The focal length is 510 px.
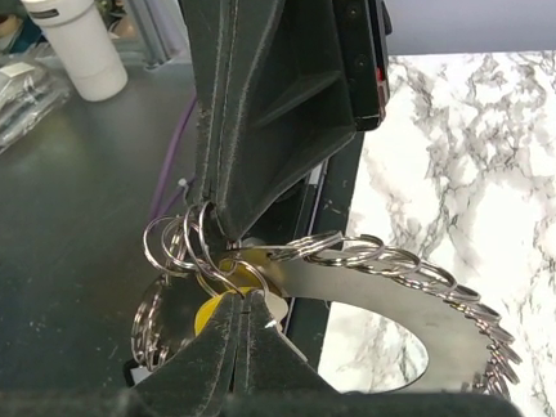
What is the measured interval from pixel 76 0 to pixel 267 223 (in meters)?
0.39

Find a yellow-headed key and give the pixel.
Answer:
[201,309]

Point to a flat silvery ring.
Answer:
[390,281]

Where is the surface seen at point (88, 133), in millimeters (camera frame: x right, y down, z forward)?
(-262, -103, 695)

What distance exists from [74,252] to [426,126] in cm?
41.9

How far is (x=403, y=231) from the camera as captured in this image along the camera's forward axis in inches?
19.25

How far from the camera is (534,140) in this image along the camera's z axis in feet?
1.76

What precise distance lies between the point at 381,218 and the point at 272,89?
35.8 centimetres

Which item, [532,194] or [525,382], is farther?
[532,194]

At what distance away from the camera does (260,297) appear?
0.14 m

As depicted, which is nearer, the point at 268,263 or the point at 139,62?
the point at 268,263

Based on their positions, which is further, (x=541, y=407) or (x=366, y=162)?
(x=366, y=162)

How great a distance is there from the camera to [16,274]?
0.54 metres

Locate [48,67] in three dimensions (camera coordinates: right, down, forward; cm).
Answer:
(-34.4, -21.1, 75.7)

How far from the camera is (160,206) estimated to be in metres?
0.57

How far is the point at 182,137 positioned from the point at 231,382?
58.9 centimetres

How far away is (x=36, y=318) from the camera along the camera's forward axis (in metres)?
0.50

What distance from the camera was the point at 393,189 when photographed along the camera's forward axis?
52.8 centimetres

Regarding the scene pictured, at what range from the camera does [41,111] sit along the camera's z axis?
2.376 feet
